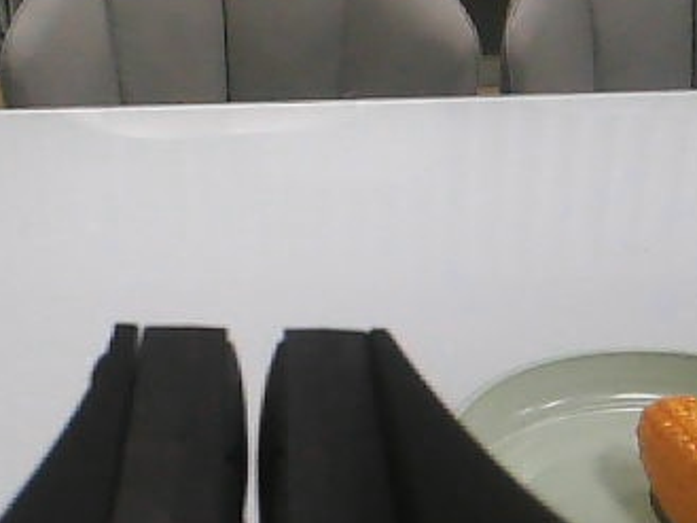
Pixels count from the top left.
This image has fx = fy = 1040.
How much depth separates pixel (335, 382) from the plate at pixel (573, 428) in cm?
33
Measure pixel (645, 123) to the plate at pixel (573, 428), straight line. I need it in cm.
44
Work out how far pixel (645, 123) is from the camera's viewpoint. I need it in cm.
82
How far away does pixel (359, 87) sit from the point where this was shot in cm?
110
What's the camera depth reading for pixel (227, 37) in cm?
112
I'd like the distance from the camera to pixel (316, 337). I need it in cm.
11
How far off is pixel (295, 87) from whoever took this picture in cm?
112
Less than 50 centimetres between the lens and pixel (145, 49)?
No
